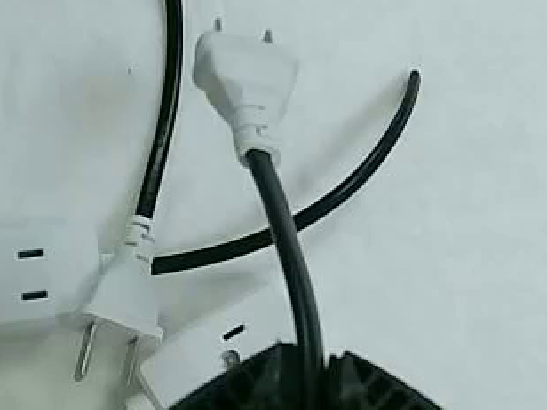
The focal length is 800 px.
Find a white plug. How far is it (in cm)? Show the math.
Pixel: (16, 279)
Endpoints: (2, 228), (13, 332)
Span in pixels = sqrt((13 - 2)^2 + (332 - 228)^2) = 105 px
Actual span ≈ 2.9 cm
Distance = focal length * actual span / span in pixels = 800 * 2.9 / 105 = 22.1 cm
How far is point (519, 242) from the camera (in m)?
0.26
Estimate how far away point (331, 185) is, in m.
0.26
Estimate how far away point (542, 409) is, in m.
0.26
